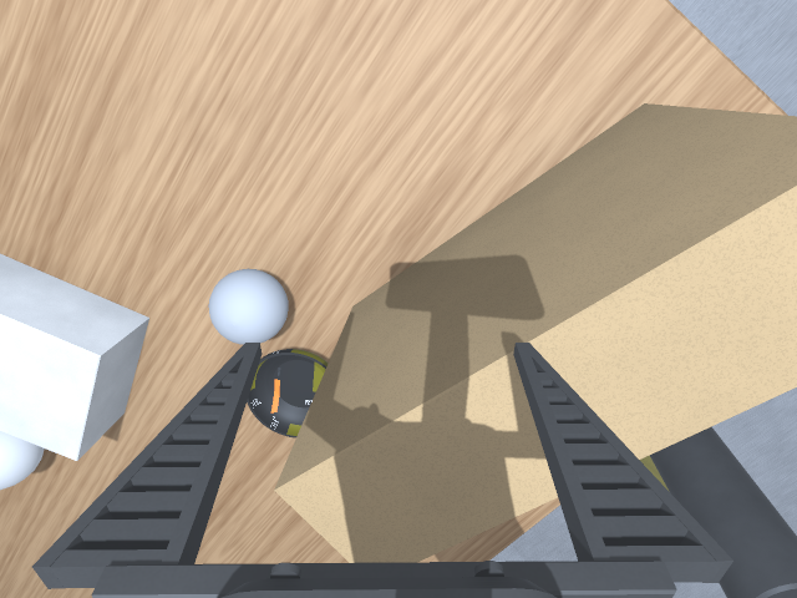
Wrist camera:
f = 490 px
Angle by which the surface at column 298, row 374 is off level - 0°
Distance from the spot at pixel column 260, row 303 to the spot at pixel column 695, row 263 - 268 millimetres
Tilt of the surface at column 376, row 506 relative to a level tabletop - 0°
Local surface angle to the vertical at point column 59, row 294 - 0°
